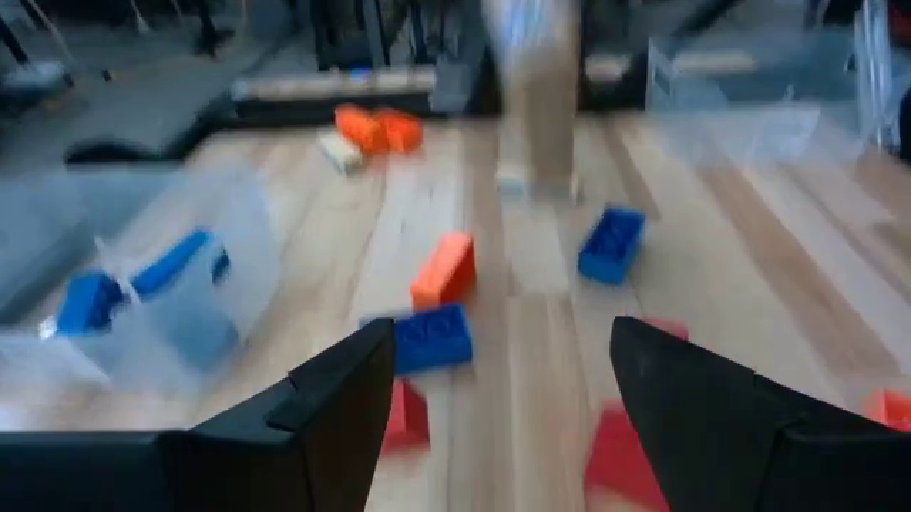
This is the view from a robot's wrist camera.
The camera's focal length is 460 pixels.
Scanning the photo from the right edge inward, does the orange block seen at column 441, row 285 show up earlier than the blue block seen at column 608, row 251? no
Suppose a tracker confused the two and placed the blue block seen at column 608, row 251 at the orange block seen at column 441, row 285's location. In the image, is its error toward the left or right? left
